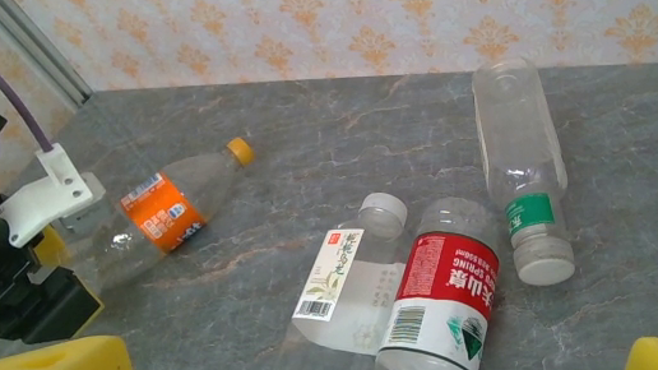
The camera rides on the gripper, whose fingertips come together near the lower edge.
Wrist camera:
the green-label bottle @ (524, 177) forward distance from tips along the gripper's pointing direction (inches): 10.5
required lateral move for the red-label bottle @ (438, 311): right
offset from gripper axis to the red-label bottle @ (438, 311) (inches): right by 1.5; down by 5.8
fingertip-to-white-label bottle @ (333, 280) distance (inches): 11.1
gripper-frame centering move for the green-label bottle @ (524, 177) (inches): right by 4.4; down by 3.7
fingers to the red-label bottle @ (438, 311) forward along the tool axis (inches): 7.1
